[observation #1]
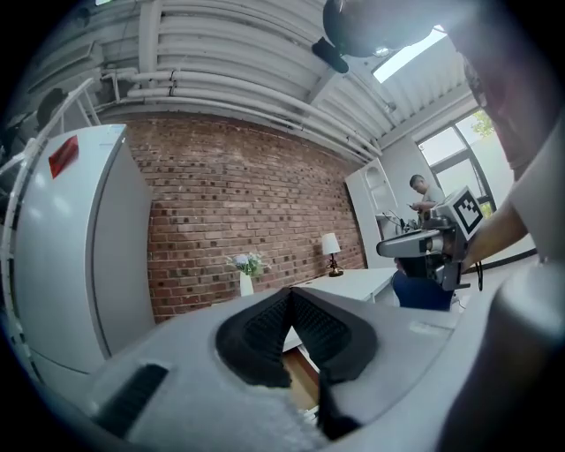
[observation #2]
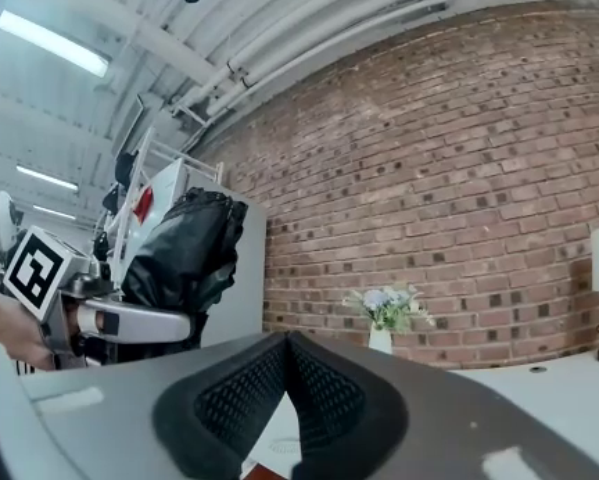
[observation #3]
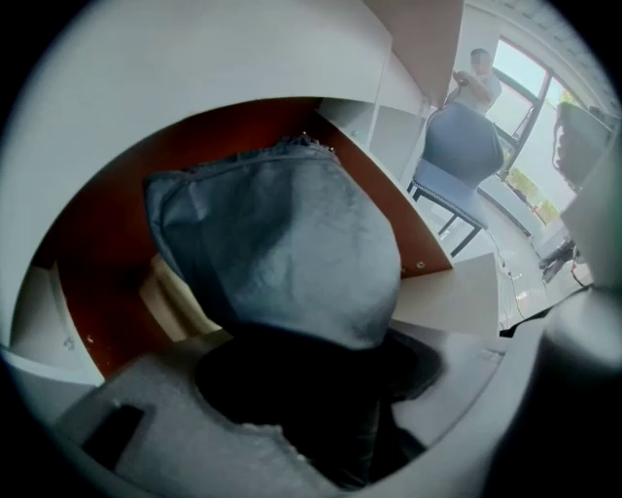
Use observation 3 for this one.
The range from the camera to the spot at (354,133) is 14 cm.
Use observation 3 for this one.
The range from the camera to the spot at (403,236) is 19 cm.
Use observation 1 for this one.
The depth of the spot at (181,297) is 66 cm.
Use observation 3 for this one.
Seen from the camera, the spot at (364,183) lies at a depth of 17 cm.
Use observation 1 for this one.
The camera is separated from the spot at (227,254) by 88 cm.
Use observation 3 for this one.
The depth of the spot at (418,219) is 16 cm.
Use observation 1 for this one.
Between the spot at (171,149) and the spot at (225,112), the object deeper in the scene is the spot at (225,112).
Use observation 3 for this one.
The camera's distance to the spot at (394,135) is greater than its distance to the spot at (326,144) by 31 cm.
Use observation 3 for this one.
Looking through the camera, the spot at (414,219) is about 16 cm away.
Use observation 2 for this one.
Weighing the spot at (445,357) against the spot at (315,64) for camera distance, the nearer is the spot at (445,357).
